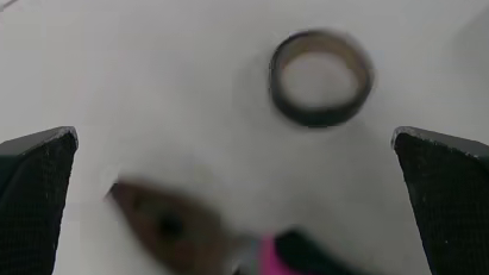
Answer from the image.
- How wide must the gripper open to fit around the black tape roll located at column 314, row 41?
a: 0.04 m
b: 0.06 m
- a
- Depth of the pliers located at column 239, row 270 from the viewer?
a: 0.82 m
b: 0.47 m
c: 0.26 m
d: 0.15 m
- d
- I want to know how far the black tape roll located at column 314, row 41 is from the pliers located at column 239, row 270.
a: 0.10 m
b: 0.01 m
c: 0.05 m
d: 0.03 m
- a
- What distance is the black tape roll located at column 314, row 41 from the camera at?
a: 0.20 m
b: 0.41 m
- a
